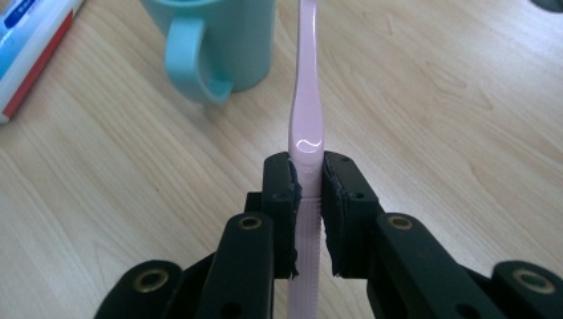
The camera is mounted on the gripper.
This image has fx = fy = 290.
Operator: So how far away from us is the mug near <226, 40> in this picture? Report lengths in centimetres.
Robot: Looks like 16.5 cm.
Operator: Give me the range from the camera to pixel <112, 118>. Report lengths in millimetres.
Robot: 233 mm, roughly.
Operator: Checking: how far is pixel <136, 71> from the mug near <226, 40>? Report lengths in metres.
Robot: I'd say 0.122 m.
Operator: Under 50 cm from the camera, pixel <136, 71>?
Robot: Yes.
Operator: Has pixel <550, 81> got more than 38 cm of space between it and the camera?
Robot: No.
